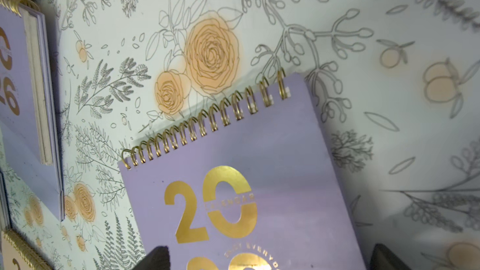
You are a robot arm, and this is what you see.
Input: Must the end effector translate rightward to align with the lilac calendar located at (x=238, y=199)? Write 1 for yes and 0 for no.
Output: 0
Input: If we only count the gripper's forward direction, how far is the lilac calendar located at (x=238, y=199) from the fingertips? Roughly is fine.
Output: The along-axis distance from the fingertips to the lilac calendar located at (x=238, y=199) works out to 26 millimetres.
